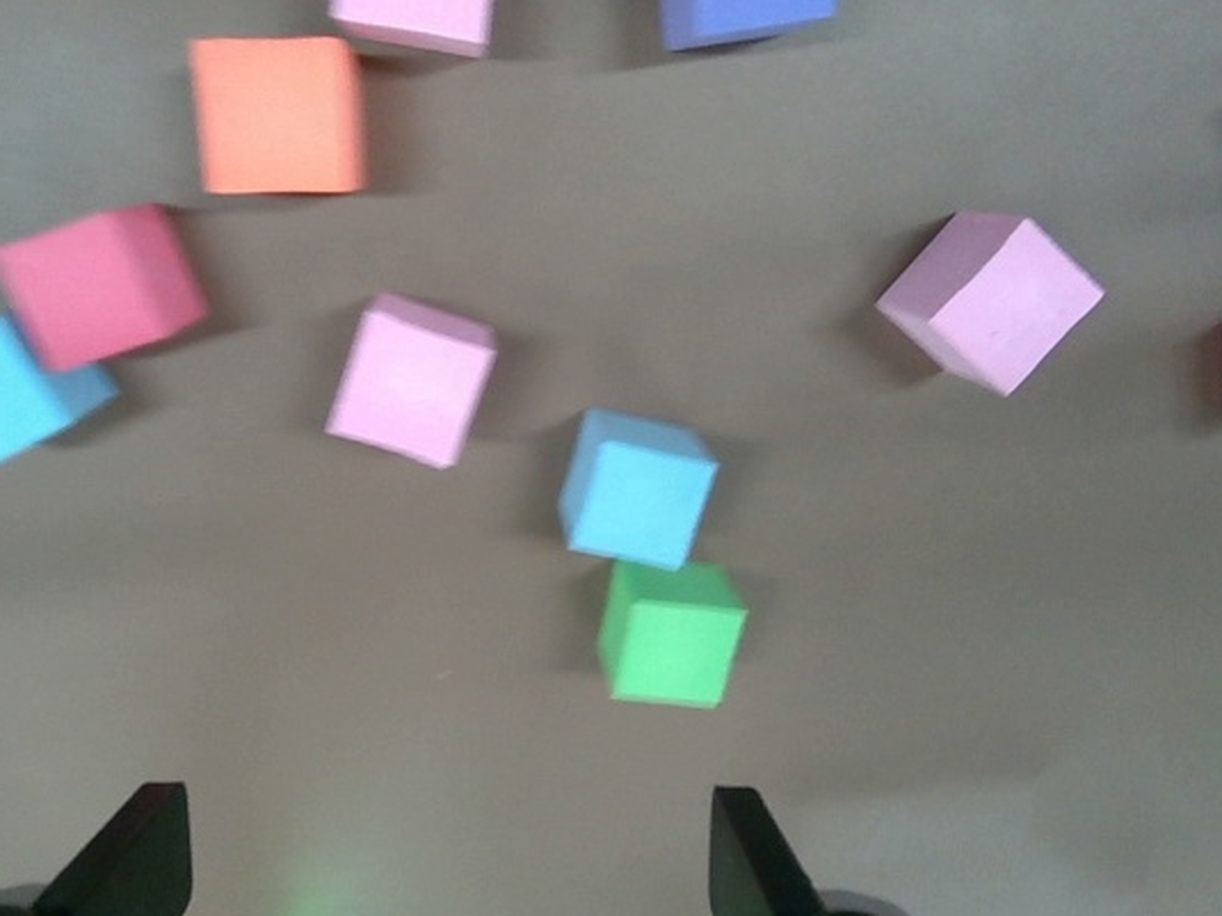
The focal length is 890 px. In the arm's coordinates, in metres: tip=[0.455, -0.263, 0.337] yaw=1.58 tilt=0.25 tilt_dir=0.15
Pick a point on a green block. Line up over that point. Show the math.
Green block: pixel (674, 636)
Spot straight below the gripper: (460, 436)
Offset right in the image ~ 0.110 m
Offset up in the image ~ -0.115 m
Image right, in the arm's axes = (cos(yaw), sin(yaw)) = (cos(1.58), sin(1.58)) = (-0.009, 1.000)
Image up, in the arm's axes = (-sin(yaw), cos(yaw)) = (-1.000, -0.009)
Move = offset right * image right + offset up * image up = 0.110 * (-0.009, 1.000) + (-0.115) * (-1.000, -0.009) = (0.114, 0.111) m
Goal = tip + move = (0.455, -0.263) + (0.114, 0.111) = (0.569, -0.152) m
Length of the move = sqrt(0.114**2 + 0.111**2) = 0.159 m
Already lined up (within 0.02 m)? 0.159 >= 0.02, so no
